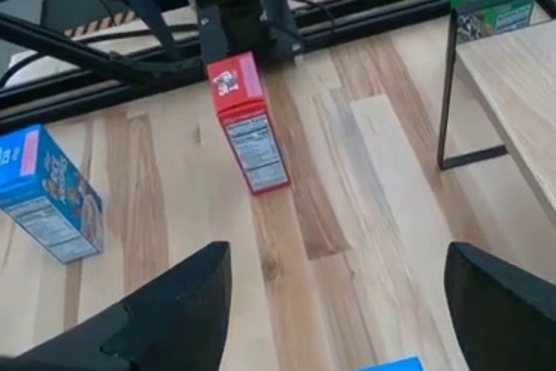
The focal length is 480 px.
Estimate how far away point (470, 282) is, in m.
0.09
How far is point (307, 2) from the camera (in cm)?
61.0
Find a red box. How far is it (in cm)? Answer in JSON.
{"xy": [246, 121], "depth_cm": 41.6}
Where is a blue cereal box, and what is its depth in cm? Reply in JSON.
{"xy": [40, 191], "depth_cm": 40.2}
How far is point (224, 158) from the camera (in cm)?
53.3
